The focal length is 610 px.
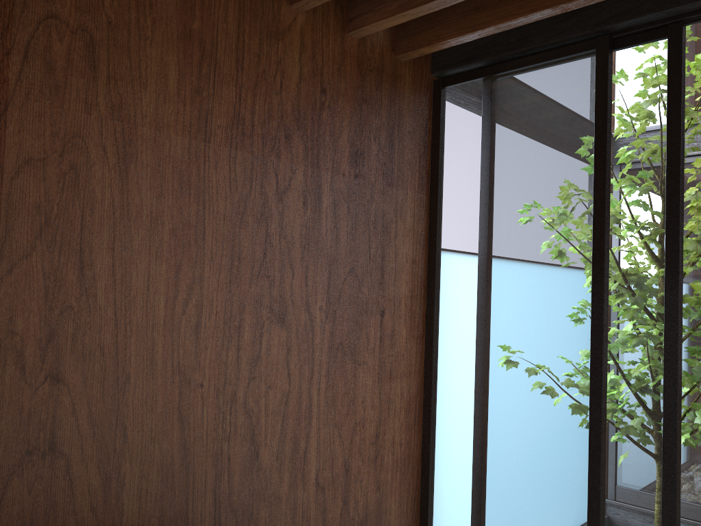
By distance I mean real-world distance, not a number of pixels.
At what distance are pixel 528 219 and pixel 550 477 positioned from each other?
964 mm

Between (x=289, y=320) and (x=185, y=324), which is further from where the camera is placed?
(x=289, y=320)

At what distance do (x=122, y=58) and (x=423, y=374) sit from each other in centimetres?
169

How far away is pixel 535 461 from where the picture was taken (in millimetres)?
2268

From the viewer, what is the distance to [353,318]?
230cm

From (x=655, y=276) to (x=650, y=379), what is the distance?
351mm

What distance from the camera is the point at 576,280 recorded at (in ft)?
7.23

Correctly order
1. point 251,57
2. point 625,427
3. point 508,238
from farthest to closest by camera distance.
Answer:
1. point 508,238
2. point 625,427
3. point 251,57

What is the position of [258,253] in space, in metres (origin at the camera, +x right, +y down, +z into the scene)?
(-0.33, -0.04, 1.98)

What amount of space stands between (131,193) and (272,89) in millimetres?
628

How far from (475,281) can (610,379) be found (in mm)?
638

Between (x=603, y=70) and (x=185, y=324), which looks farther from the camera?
(x=603, y=70)

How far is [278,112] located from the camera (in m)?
2.04

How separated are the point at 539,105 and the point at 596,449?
1285 millimetres

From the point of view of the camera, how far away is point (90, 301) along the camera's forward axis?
1578 millimetres

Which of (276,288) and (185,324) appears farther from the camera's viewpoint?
(276,288)

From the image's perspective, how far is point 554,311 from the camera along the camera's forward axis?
2253 millimetres

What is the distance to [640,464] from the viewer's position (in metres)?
2.06

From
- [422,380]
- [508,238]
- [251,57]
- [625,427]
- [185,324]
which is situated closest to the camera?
[185,324]

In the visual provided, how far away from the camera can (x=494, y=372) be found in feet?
7.90

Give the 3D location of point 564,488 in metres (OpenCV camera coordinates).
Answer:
(0.73, 0.80, 2.19)

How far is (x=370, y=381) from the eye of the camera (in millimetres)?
2371

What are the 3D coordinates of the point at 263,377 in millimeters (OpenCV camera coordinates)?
(-319, 364, 1989)
